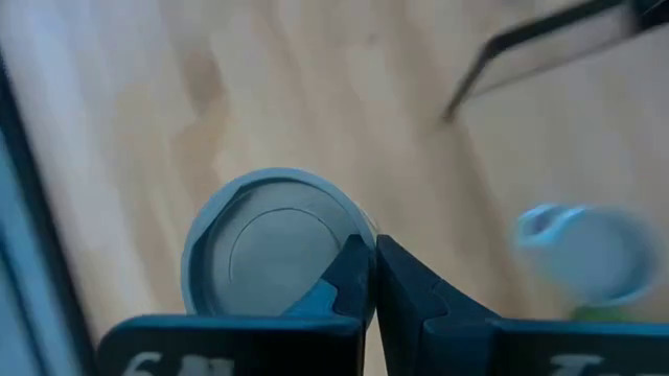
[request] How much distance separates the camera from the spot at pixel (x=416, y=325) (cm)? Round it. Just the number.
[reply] 6
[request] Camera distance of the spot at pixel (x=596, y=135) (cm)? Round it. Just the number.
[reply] 30
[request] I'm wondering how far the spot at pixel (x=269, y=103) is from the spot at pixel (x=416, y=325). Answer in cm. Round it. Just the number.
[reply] 37
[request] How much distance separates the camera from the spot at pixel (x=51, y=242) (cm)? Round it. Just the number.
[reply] 44
